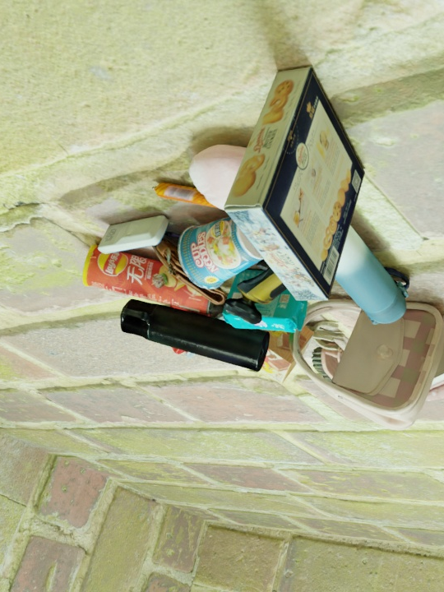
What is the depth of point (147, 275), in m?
1.210
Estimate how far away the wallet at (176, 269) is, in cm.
114.1
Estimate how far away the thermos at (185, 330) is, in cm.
123.7
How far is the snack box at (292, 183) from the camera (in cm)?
81.1
